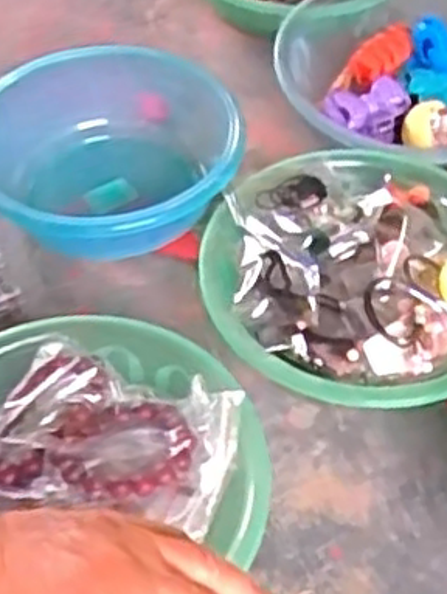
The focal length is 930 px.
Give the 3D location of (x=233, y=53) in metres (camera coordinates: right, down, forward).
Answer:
(0.010, -0.250, 0.946)

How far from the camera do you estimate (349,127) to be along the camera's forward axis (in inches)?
31.45

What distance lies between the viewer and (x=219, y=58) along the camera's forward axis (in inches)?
37.18

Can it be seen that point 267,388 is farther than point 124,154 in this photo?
No

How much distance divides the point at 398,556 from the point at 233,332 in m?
0.18

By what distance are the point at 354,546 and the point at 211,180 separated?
11.53 inches

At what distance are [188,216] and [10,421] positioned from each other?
0.22 meters

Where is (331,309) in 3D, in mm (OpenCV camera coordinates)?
(76, 9, 653)

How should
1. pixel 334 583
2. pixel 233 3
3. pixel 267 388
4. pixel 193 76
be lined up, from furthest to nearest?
pixel 233 3
pixel 193 76
pixel 267 388
pixel 334 583

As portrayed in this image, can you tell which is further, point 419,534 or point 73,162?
point 73,162

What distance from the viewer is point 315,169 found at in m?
0.72

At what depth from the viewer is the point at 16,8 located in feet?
3.28

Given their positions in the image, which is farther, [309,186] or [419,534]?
[309,186]

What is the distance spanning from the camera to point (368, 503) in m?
0.64

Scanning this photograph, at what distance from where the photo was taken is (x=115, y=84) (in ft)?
2.77

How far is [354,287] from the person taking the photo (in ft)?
2.17

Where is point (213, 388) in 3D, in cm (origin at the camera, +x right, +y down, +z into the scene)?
(-0.6, 6.0, 61.6)

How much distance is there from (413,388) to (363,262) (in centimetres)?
10.7

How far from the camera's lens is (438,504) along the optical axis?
63.4 centimetres

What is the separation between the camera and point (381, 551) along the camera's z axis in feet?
2.01

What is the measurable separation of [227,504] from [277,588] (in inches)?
3.02

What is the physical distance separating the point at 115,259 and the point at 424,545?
1.082 feet

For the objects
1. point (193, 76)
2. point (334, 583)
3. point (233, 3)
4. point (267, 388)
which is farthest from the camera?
point (233, 3)
